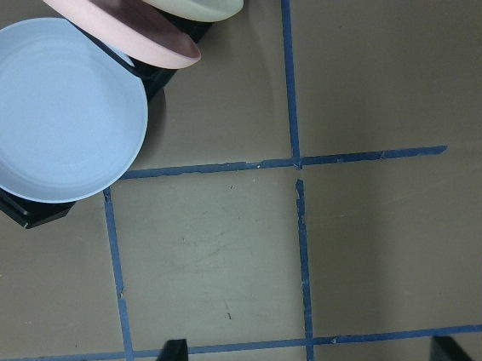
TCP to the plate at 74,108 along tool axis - 31.2 cm
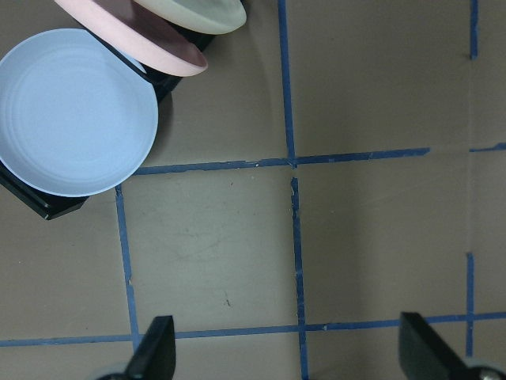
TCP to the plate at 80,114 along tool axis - 32.3 cm
